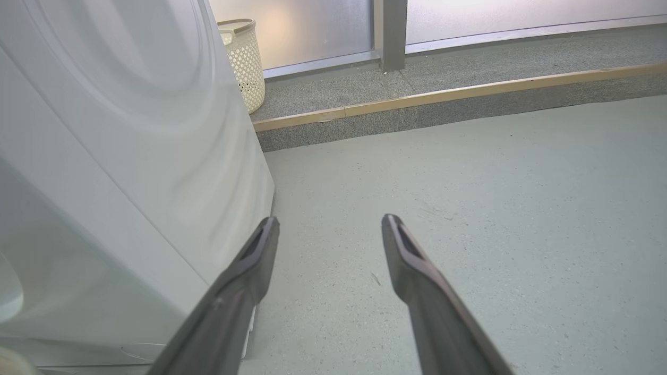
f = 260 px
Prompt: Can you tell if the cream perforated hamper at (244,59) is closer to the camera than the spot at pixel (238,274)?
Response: no

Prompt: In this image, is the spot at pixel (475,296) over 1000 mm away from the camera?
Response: no

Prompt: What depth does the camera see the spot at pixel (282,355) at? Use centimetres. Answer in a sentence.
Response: The spot at pixel (282,355) lies at roughly 46 cm from the camera.

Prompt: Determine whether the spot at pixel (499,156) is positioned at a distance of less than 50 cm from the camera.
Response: no

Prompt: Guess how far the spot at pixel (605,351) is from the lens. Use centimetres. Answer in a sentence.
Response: The spot at pixel (605,351) is at a depth of 40 cm.

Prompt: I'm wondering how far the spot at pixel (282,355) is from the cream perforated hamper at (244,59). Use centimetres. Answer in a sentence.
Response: A string stretched from the cream perforated hamper at (244,59) to the spot at pixel (282,355) would measure 80 cm.

